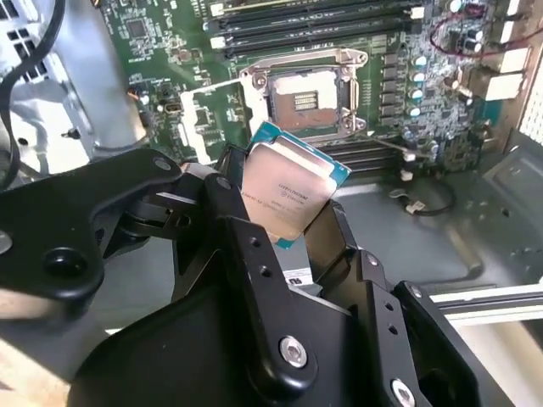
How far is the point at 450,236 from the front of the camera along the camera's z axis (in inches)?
10.45

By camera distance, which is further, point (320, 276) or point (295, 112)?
point (295, 112)

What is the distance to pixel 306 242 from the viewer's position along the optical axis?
0.510 ft

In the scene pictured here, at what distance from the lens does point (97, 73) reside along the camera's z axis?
11.03 inches

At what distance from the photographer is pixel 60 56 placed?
10.74 inches

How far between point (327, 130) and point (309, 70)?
2.15 inches

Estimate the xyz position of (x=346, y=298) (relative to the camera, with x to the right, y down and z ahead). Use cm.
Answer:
(2.4, 3.0, 10.5)

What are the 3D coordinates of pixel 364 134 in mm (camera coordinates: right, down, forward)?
(84, -62, 301)

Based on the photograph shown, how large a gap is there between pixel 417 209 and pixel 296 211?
0.589 ft

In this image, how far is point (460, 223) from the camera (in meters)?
0.27

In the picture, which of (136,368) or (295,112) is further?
(295,112)

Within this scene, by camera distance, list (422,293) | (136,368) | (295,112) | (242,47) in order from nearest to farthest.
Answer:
(136,368) < (422,293) < (242,47) < (295,112)

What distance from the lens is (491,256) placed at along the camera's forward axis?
23.9 cm

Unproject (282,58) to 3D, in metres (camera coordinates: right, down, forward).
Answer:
(0.009, -0.114, 0.262)

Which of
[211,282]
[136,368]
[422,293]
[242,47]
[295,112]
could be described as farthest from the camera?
[295,112]

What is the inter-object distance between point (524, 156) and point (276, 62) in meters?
0.20

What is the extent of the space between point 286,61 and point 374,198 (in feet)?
0.49

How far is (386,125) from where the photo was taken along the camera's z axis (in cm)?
29.7

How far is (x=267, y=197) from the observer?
14.9cm

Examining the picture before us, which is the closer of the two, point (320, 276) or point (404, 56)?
point (320, 276)

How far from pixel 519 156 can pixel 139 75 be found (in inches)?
12.00

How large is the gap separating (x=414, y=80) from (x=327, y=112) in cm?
7.2

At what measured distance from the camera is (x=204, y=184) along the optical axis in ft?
0.36
